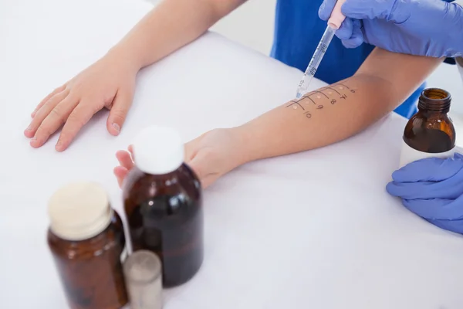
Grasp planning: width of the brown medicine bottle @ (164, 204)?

The brown medicine bottle @ (164, 204) is approximately 6 centimetres in width.

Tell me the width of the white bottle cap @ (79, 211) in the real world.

To fit around the white bottle cap @ (79, 211), the fingers should spread 4 centimetres.

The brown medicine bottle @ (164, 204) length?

Based on the photo, the length of the brown medicine bottle @ (164, 204) is estimated at 12 centimetres.

